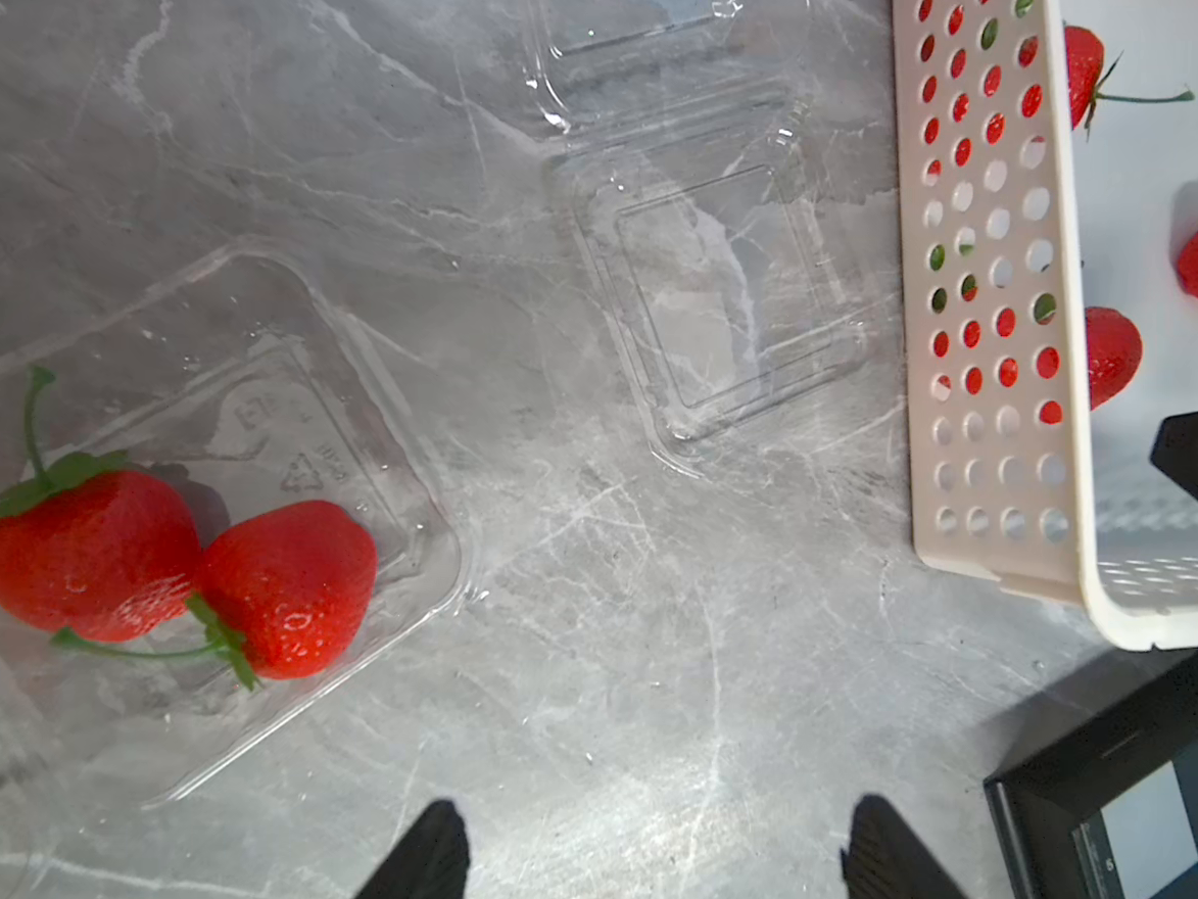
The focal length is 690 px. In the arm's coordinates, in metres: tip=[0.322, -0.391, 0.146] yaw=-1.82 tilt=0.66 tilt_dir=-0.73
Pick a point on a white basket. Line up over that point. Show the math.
White basket: at (988, 270)
Spot straight below the gripper: (528, 664)
Offset right in the picture ≈ 0.137 m
Offset up in the picture ≈ 0.116 m
Picture right, in the arm's axes = (cos(yaw), sin(yaw)) = (cos(-1.82), sin(-1.82)) = (-0.247, -0.969)
Picture up, in the arm's axes = (-sin(yaw), cos(yaw)) = (0.969, -0.247)
Move = offset right × picture right + offset up × picture up = 0.137 × (-0.247, -0.969) + 0.116 × (0.969, -0.247) = (0.079, -0.161) m
Goal = tip + move = (0.322, -0.391) + (0.079, -0.161) = (0.401, -0.552) m
Length of the move = √(0.079² + (-0.161)²) = 0.179 m
Lined up to begin with (within 0.02 m)? 0.179 ≥ 0.02, so no
